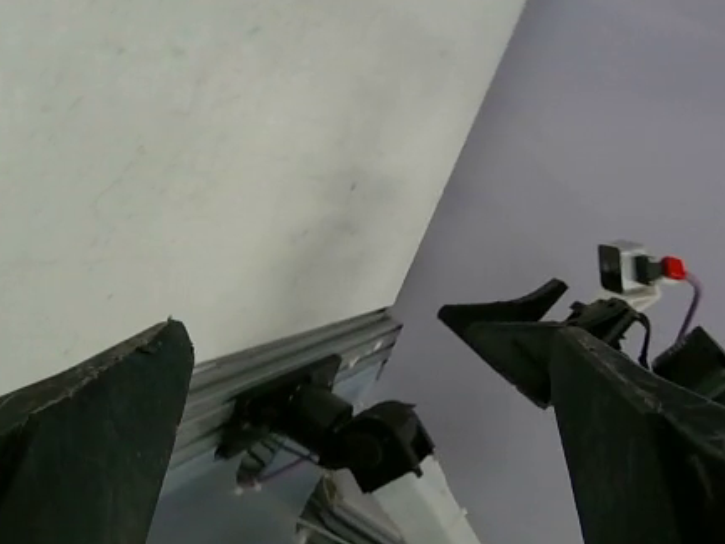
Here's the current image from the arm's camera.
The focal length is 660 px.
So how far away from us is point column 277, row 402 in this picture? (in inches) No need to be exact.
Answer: Its depth is about 25 inches.
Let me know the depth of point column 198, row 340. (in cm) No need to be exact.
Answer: I'd estimate 48 centimetres.
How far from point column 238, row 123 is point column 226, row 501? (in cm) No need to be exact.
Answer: About 44 centimetres, straight-line.
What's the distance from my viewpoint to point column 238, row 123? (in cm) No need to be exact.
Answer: It's about 40 centimetres away.
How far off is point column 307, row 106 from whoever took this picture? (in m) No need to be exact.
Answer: Around 0.46 metres.
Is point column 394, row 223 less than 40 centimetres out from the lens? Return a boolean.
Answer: false
